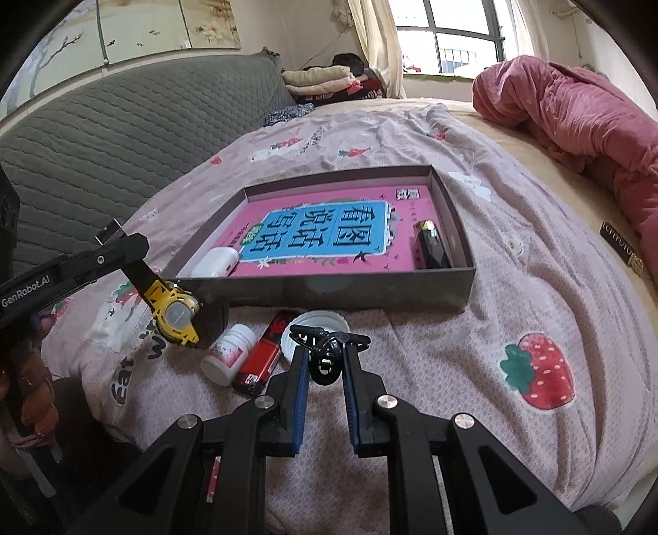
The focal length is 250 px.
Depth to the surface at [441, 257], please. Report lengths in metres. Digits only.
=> 0.174
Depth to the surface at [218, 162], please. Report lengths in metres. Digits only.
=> 0.665
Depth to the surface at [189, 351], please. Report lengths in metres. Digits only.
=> 0.203
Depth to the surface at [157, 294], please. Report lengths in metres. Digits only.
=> 0.159
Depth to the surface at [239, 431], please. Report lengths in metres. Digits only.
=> 0.062
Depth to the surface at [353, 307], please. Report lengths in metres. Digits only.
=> 0.196
